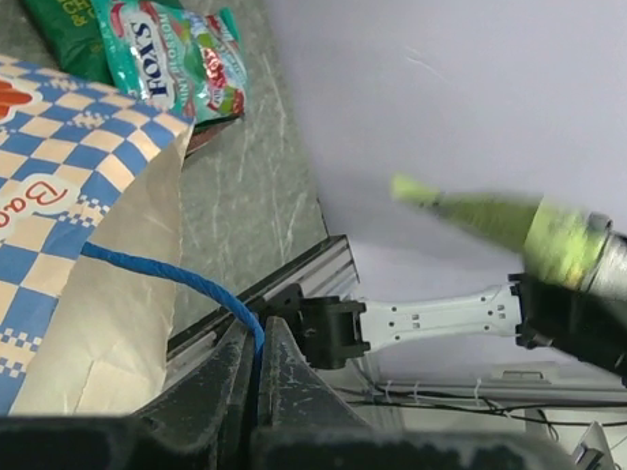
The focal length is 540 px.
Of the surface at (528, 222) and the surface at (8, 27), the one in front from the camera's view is the surface at (528, 222).
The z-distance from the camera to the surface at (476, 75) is 787 millimetres.
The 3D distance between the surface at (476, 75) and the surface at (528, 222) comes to 626 millimetres.
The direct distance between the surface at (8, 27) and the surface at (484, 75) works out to 604 millimetres.
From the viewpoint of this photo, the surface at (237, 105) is 598 millimetres away.
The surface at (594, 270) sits 226 millimetres from the camera.
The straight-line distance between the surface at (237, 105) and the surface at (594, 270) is 452 millimetres.
